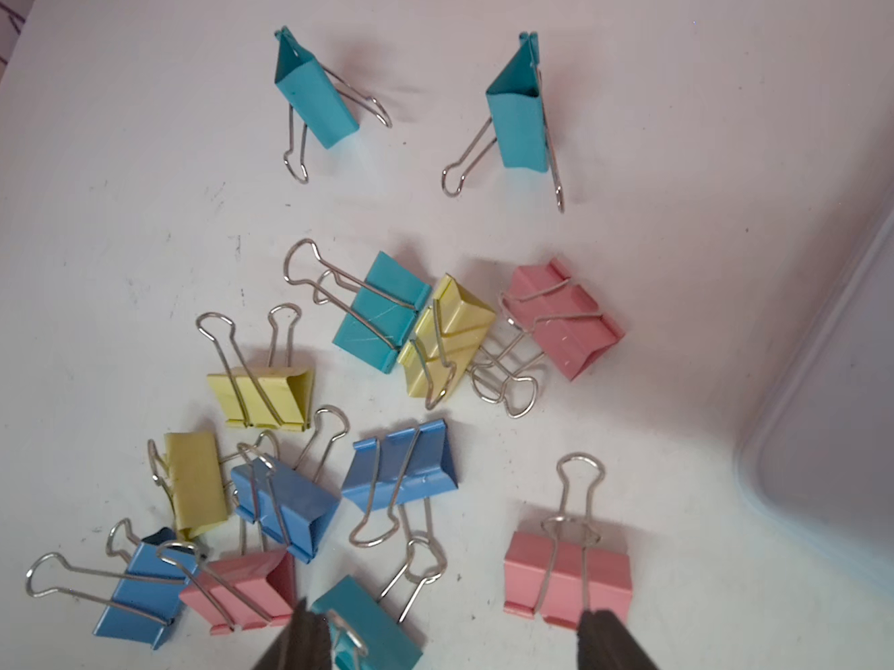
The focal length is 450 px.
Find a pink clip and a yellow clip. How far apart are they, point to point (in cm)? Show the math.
Pink clip: pixel (549, 303), depth ≈ 21.1 cm
Yellow clip: pixel (468, 317), depth ≈ 21.8 cm
Gap across the image ≈ 3.8 cm
Depth gap = 21.8 - 21.1 = 0.7 cm
Distance = √(gap across the image² + depth gap²) = √(3.8² + 0.7²) = 3.9 cm
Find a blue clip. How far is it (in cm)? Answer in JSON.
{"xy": [405, 469], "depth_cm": 21.5}
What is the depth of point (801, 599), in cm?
18.2
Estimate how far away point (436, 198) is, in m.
0.258
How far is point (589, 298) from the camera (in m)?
0.208
